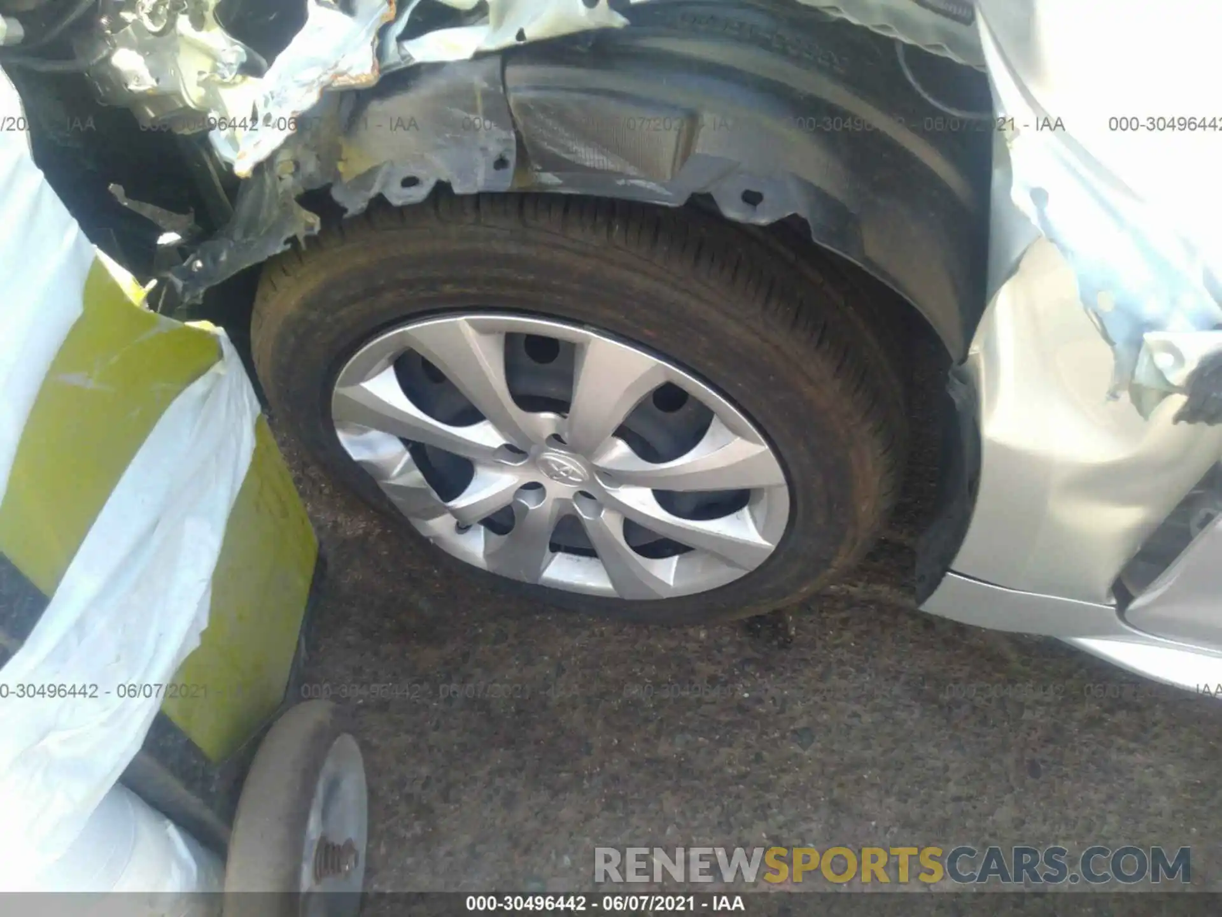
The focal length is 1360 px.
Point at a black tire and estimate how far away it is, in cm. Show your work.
Position in the image: (638, 302)
Opposite edges: (276, 258), (902, 434)
Size in pixels = √((902 − 276)² + (434 − 258)²) = 650 px
True size ≈ 56.1 cm
Depth = focal length × true size / size in pixels = 1360 × 56.1 / 650 = 117.4 cm
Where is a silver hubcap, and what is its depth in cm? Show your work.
Position in the image: (562, 456)
Opposite edges: (335, 386), (782, 530)
Size in pixels = √((782 − 335)² + (530 − 386)²) = 470 px
True size ≈ 45.5 cm
Depth = focal length × true size / size in pixels = 1360 × 45.5 / 470 = 131.7 cm
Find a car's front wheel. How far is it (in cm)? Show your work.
Position in the image: (589, 397)
Opposite edges: (257, 308), (892, 479)
Size in pixels = √((892 − 257)² + (479 − 308)²) = 658 px
True size ≈ 60.4 cm
Depth = focal length × true size / size in pixels = 1360 × 60.4 / 658 = 124.8 cm
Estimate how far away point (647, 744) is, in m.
1.484
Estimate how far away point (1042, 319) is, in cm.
103.7
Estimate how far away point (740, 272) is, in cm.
112.7
